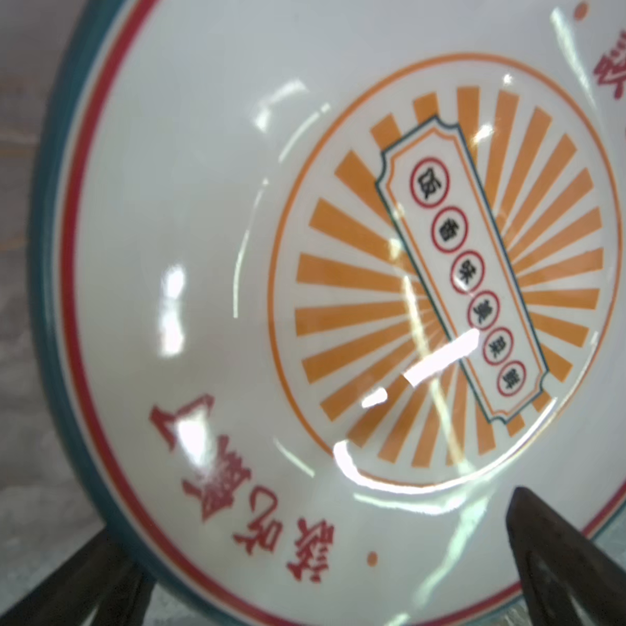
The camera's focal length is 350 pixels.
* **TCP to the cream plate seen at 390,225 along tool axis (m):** 0.034
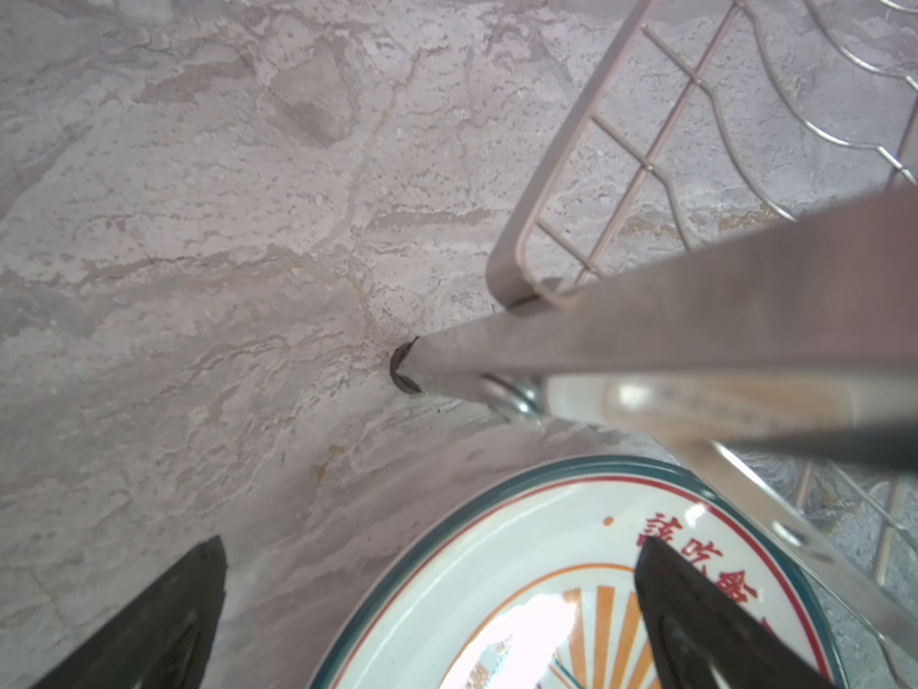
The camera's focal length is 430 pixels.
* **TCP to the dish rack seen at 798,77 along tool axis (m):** 0.183
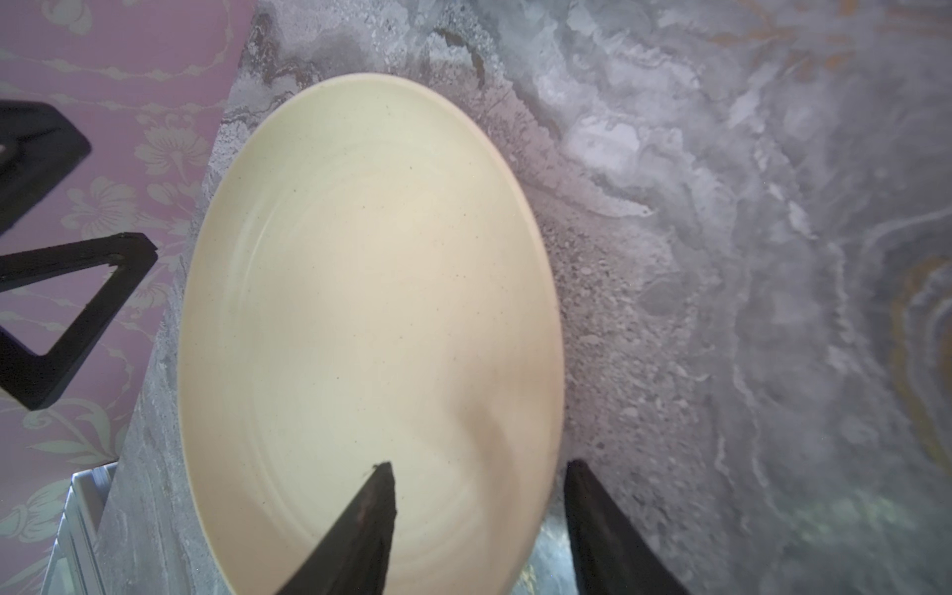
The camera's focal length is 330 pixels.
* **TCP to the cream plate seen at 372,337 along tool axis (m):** 0.058
